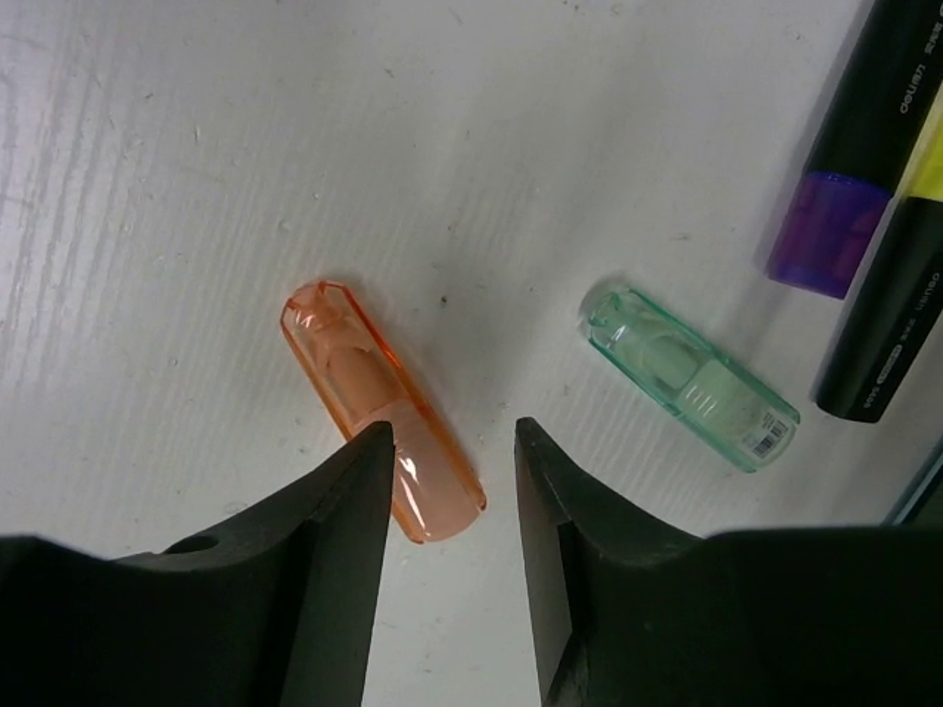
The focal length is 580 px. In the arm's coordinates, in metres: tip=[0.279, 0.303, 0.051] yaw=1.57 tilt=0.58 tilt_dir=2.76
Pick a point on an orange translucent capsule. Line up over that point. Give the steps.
Orange translucent capsule: at (380, 408)
Where the gripper would land: (437, 396)
Gap right in the picture: about -0.017 m
Gap up in the picture: about 0.004 m
Picture right, in the arm's axes = (cos(yaw), sin(yaw)) = (cos(1.57), sin(1.57)) = (0.001, 1.000)
Picture up, in the arm's axes = (-sin(yaw), cos(yaw)) = (-1.000, 0.001)
Move = gap right * picture right + gap up * picture up = -0.017 * (0.001, 1.000) + 0.004 * (-1.000, 0.001) = (-0.004, -0.017) m
New position = tip + move = (0.279, 0.303) + (-0.004, -0.017) = (0.275, 0.286) m
Distance to move = sqrt((-0.004)^2 + (-0.017)^2) = 0.017 m
Lined up before the move (within 0.02 m)? 0.017 < 0.02, so yes
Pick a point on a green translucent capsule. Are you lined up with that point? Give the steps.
Green translucent capsule: at (690, 377)
Where the gripper would land: (437, 396)
Gap right in the picture: about 0.074 m
Gap up in the picture: about 0.003 m
Picture right, in the arm's axes = (cos(yaw), sin(yaw)) = (cos(1.57), sin(1.57)) = (0.001, 1.000)
Picture up, in the arm's axes = (-sin(yaw), cos(yaw)) = (-1.000, 0.001)
Move = gap right * picture right + gap up * picture up = 0.074 * (0.001, 1.000) + 0.003 * (-1.000, 0.001) = (-0.003, 0.074) m
New position = tip + move = (0.279, 0.303) + (-0.003, 0.074) = (0.276, 0.377) m
Distance to move = sqrt((-0.003)^2 + 0.074^2) = 0.074 m
Lined up (within 0.02 m)? 0.074 >= 0.02, so no
